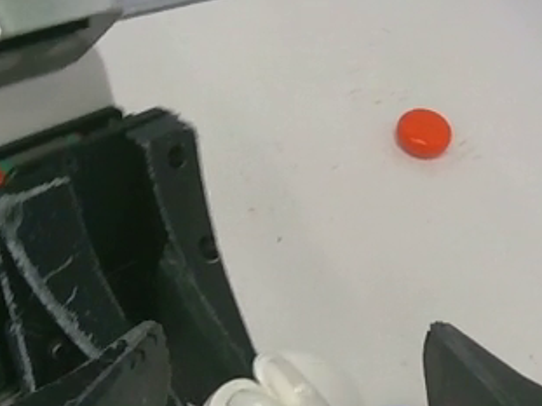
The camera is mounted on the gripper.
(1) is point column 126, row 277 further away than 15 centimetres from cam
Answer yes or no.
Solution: yes
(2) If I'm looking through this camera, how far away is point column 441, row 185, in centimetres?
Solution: 57.8 centimetres from the camera.
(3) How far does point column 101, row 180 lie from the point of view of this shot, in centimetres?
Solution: 21.4 centimetres from the camera.
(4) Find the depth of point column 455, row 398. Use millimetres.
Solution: Somewhere near 120 millimetres.
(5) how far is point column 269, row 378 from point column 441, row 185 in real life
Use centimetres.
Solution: They're about 40.5 centimetres apart.
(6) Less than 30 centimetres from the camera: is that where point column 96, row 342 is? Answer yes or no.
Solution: yes
